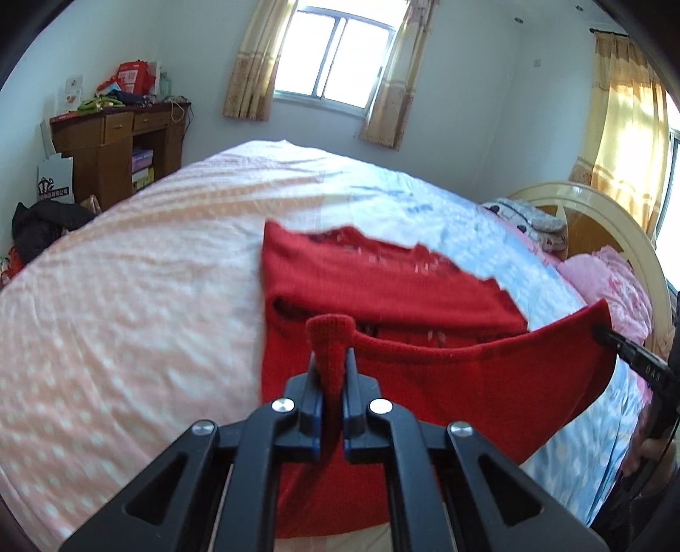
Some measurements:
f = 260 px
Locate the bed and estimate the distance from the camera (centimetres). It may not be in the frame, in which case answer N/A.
<127, 297>, 17.6cm
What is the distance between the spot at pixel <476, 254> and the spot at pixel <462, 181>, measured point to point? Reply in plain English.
Roughly 184.9cm in a straight line.
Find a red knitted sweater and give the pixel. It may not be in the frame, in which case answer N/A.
<382, 280>
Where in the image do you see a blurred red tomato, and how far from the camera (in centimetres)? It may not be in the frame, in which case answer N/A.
N/A
